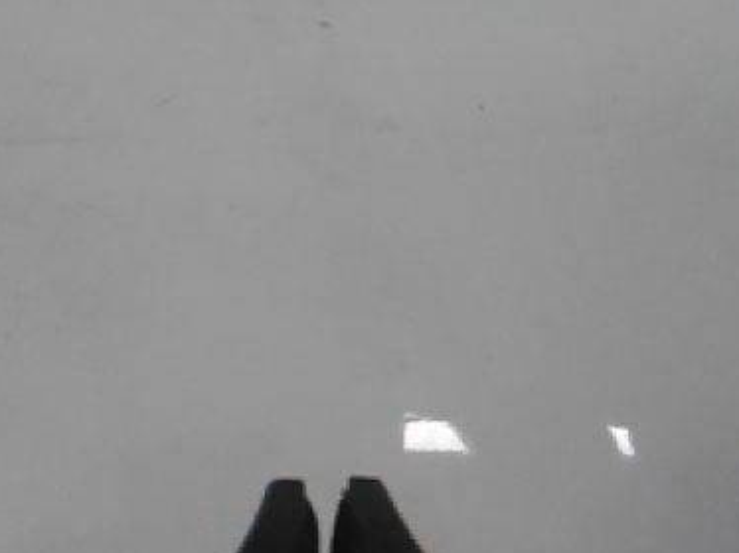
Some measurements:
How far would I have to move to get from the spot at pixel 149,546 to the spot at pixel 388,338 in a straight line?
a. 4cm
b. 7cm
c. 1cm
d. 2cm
b. 7cm
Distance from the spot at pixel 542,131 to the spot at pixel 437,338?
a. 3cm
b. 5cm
b. 5cm
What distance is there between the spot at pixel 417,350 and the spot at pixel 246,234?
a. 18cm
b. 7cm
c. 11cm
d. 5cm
d. 5cm
